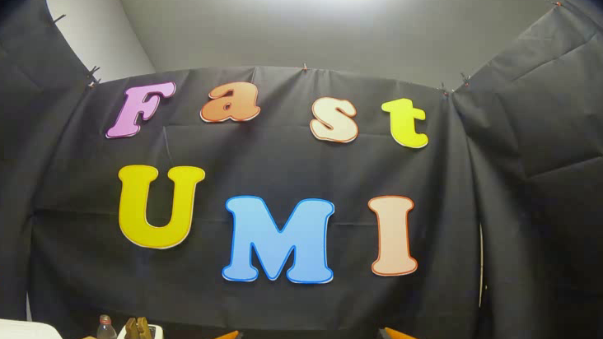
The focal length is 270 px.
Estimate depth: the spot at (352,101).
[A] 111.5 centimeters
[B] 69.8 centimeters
[A]
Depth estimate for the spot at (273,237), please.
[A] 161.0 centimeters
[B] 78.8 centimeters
[B]
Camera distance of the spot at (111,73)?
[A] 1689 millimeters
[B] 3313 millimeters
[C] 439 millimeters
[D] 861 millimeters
[A]
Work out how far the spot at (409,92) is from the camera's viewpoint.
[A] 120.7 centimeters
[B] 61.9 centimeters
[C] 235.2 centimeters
[A]
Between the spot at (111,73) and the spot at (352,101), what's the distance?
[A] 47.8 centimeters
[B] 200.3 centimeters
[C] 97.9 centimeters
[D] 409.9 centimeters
[B]
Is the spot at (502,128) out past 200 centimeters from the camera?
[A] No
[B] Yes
[A]
